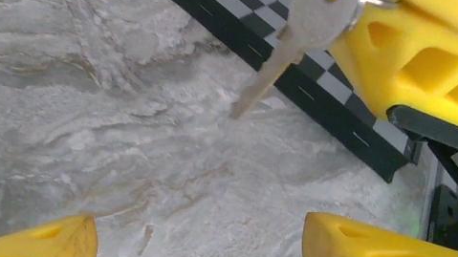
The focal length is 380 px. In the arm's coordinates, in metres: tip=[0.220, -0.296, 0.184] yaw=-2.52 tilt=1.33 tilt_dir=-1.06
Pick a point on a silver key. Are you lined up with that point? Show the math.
Silver key: at (303, 25)
Where the gripper would land if lowered vertically: (198, 235)
Offset right in the image: about -0.005 m (measured in the arm's xy plane; from this camera angle, the point appears right of the landing spot)
Offset up in the image: about 0.010 m
Image right, in the arm's axes = (cos(yaw), sin(yaw)) = (cos(-2.52), sin(-2.52)) = (-0.813, -0.582)
Image up, in the arm's axes = (-sin(yaw), cos(yaw)) = (0.582, -0.813)
Move = offset right * image right + offset up * image up = -0.005 * (-0.813, -0.582) + 0.010 * (0.582, -0.813) = (0.010, -0.005) m
Goal = tip + move = (0.220, -0.296) + (0.010, -0.005) = (0.230, -0.301) m
Length of the move = sqrt(0.010^2 + (-0.005)^2) = 0.011 m
Lined up (within 0.02 m)? 0.011 < 0.02, so yes
